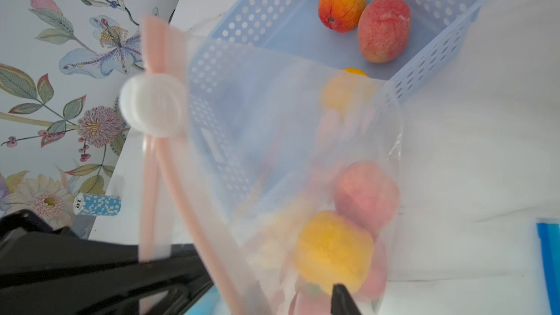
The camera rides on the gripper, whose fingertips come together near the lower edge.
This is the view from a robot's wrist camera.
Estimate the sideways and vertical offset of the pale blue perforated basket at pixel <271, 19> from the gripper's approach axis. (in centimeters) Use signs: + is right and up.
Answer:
(-4.0, 9.9)
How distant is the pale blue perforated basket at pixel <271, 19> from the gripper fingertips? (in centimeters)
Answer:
39.9
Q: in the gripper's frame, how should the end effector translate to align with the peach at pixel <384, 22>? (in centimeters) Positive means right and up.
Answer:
(10.0, 9.3)
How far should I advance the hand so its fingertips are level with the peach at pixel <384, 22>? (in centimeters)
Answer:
25.5
